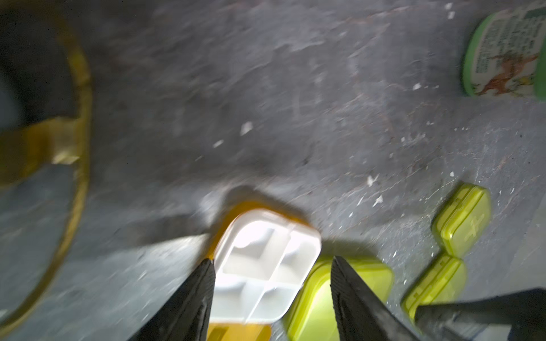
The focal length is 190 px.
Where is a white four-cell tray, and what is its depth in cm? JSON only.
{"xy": [268, 249], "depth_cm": 11.1}
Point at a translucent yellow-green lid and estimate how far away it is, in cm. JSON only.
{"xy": [461, 222], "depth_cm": 19.9}
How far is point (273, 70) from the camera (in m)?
0.097
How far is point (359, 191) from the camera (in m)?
0.150
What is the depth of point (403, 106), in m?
0.144
